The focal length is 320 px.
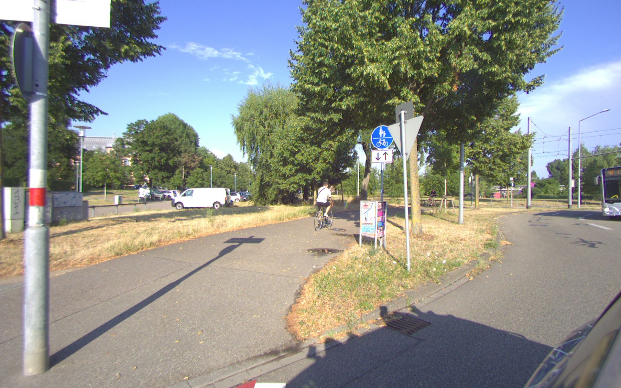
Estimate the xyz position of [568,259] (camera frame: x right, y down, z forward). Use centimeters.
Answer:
(594, 150, 729)

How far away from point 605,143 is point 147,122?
9523 centimetres

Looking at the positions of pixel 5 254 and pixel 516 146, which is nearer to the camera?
pixel 5 254

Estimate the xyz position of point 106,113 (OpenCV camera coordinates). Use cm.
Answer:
(-622, -230, 998)

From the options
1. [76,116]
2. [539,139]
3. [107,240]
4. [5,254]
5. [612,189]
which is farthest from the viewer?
[539,139]

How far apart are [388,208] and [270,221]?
47.4ft

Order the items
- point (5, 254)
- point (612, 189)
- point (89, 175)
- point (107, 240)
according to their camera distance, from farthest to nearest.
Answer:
point (89, 175) > point (612, 189) > point (107, 240) > point (5, 254)

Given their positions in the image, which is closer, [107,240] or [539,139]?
[107,240]

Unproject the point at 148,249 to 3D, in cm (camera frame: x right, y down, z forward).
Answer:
(-373, 134, 756)

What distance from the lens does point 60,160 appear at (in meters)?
59.7

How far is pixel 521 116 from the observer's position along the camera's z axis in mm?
25624

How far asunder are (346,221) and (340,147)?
8.29 metres

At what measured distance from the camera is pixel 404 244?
864cm

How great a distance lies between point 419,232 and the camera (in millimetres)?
10389

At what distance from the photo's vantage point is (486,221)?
1494 centimetres

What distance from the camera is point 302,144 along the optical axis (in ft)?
74.3

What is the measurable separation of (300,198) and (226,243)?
31.9 meters

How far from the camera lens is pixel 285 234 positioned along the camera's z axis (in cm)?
1049

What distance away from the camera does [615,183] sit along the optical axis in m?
21.2

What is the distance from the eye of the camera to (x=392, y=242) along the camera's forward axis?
9.09 m

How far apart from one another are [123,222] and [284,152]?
1235cm

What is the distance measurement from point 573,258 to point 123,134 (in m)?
75.6
